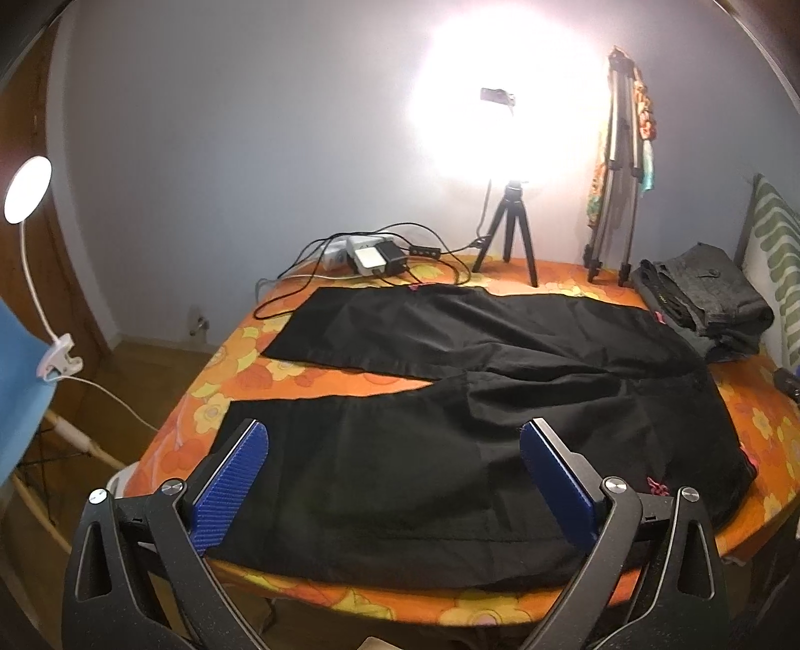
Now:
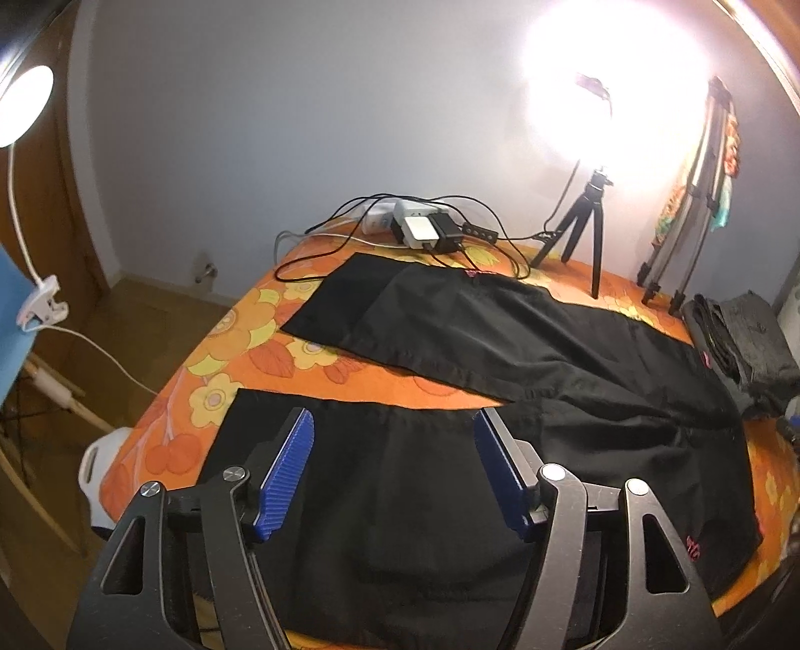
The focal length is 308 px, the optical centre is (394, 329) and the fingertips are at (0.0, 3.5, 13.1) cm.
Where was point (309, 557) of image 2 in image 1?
[284, 512]
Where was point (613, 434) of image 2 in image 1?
[542, 392]
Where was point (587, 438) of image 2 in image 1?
[515, 398]
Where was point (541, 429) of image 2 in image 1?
[466, 396]
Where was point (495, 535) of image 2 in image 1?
[432, 482]
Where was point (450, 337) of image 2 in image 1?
[393, 339]
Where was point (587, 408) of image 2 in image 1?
[512, 374]
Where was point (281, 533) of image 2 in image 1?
[263, 496]
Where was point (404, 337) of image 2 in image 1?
[355, 345]
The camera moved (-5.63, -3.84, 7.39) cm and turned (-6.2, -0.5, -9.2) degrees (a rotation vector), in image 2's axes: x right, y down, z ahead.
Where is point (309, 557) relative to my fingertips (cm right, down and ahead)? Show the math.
Match in image 1: (284, 512)
Lens distortion: too large to triangulate
Estimated depth ≈ 16.0 cm
Right of the camera ≈ -5.7 cm
Down from the camera ≈ 15.4 cm
Offset = (right, down, depth) - fingertips = (-5.7, 15.4, 16.0) - (0.0, 3.5, 13.1) = (-5.7, 11.9, 2.9) cm
Between the fingers? no
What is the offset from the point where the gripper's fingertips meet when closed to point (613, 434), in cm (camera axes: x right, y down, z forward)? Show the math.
Match in image 1: (542, 392)
Lens distortion: too large to triangulate
Estimated depth ≈ 21.6 cm
Right of the camera ≈ 20.0 cm
Down from the camera ≈ 9.6 cm
Offset = (right, down, depth) - fingertips = (20.0, 9.6, 21.6) - (0.0, 3.5, 13.1) = (20.0, 6.1, 8.5) cm
Between the fingers? no
